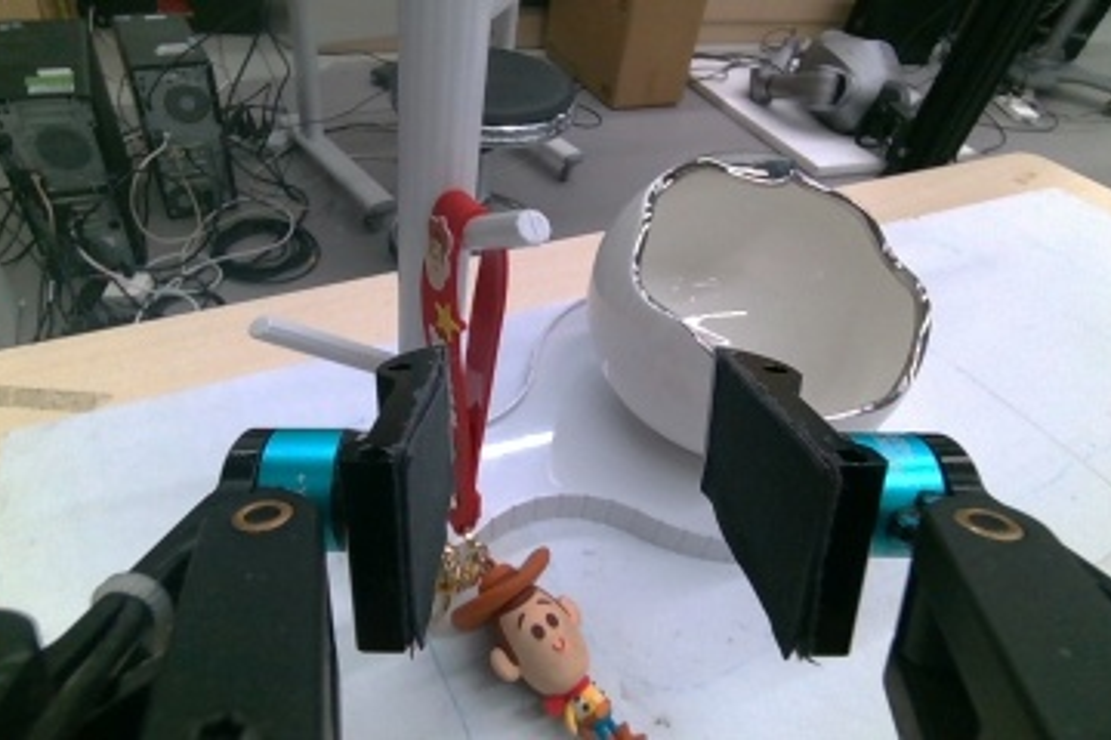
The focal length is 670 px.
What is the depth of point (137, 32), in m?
1.384
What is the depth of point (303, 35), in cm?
154.8
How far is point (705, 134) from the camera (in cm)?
225.4
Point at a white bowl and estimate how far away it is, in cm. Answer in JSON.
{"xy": [745, 263], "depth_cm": 31.7}
